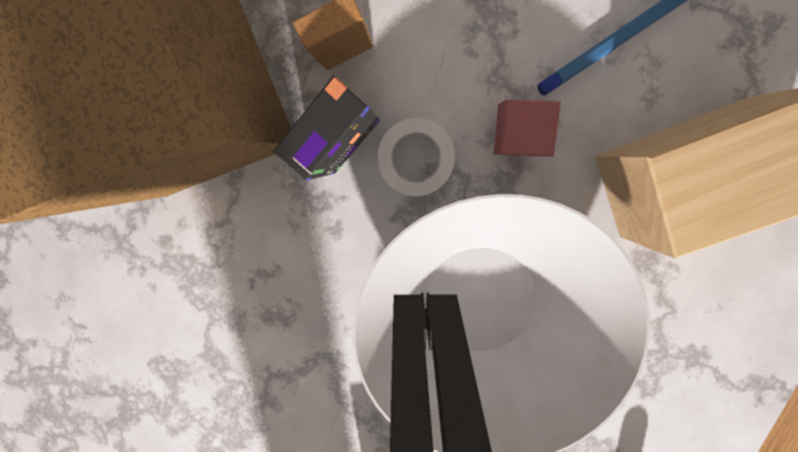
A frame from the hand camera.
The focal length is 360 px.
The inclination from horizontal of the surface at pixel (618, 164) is 90°.
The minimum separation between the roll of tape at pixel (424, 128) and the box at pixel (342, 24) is 2 in.
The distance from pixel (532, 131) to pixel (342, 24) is 5 in.
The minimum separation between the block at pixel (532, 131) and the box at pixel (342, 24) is 4 in.
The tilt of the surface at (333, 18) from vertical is 90°.
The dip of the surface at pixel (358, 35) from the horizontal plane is 90°.
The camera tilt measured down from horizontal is 78°.
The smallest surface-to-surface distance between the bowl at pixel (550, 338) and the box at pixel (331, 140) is 2 in.
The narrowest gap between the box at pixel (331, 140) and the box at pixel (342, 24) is 1 in.
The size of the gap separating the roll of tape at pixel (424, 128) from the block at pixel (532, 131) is 1 in.
